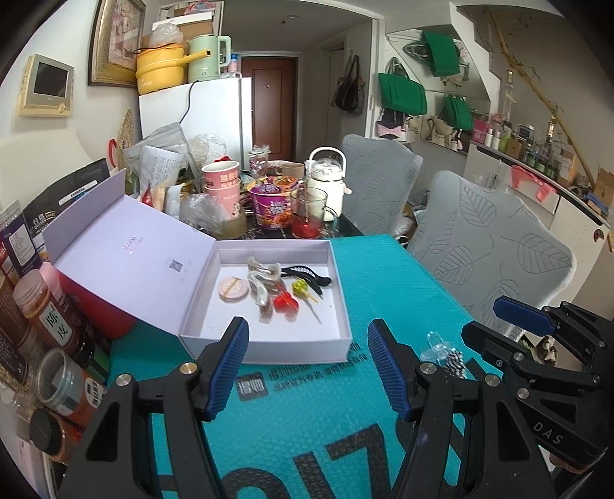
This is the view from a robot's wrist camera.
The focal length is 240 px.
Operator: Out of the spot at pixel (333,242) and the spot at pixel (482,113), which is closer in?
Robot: The spot at pixel (333,242)
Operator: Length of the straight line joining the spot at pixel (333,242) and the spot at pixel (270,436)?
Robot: 16.1 in
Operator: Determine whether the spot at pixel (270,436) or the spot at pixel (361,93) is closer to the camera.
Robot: The spot at pixel (270,436)
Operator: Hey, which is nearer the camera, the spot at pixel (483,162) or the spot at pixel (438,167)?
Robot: The spot at pixel (483,162)
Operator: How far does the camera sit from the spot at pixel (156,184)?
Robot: 19.0 in
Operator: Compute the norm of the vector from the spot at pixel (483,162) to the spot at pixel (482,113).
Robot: 43.5 in
